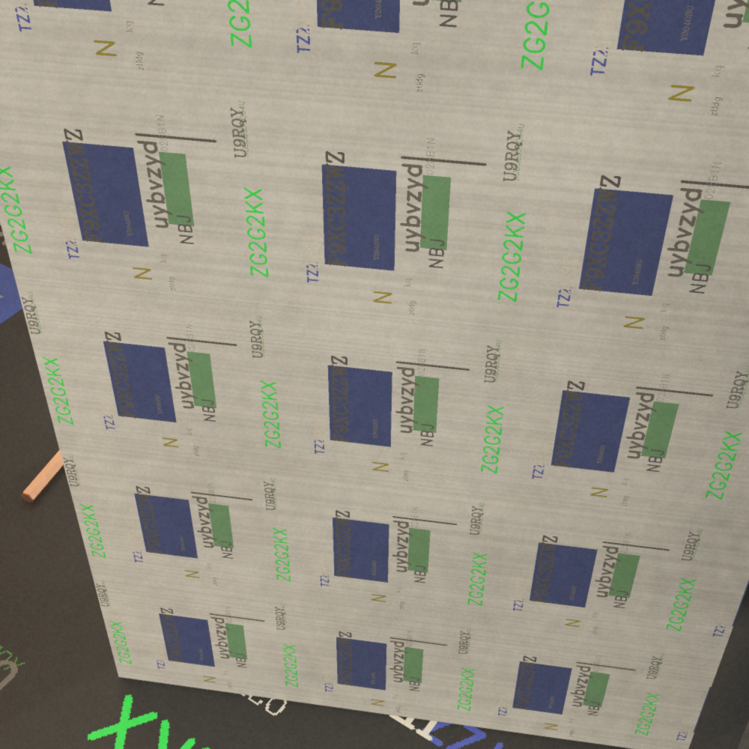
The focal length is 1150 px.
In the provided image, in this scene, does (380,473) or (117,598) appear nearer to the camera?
(380,473)

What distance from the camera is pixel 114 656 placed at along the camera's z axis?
1.354 ft

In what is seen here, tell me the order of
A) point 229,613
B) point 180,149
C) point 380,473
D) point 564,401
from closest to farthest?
point 180,149 → point 564,401 → point 380,473 → point 229,613

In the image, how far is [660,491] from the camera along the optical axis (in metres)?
0.314

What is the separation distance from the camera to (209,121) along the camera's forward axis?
25.7 centimetres

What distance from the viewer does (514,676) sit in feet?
1.257

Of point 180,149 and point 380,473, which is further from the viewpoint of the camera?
point 380,473

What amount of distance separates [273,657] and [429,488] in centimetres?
10.8

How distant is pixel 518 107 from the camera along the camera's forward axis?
243 mm

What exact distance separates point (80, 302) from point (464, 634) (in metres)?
0.164

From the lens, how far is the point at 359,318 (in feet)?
0.947

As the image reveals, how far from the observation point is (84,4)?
24.2 centimetres

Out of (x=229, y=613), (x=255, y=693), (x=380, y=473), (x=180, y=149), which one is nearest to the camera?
(x=180, y=149)

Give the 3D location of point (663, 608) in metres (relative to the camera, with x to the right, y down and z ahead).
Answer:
(0.087, 0.071, 0.347)

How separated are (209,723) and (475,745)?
95 mm

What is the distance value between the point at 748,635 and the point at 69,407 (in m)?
0.269

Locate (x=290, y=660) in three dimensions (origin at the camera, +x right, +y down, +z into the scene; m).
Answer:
(-0.029, 0.099, 0.397)

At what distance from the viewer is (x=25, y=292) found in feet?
0.984

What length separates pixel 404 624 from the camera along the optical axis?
0.373m

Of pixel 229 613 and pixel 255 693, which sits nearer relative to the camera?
pixel 229 613

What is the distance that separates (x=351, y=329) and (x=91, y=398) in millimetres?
83

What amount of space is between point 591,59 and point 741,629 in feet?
0.915

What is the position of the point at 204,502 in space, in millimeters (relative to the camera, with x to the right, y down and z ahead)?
(-51, 39, 347)
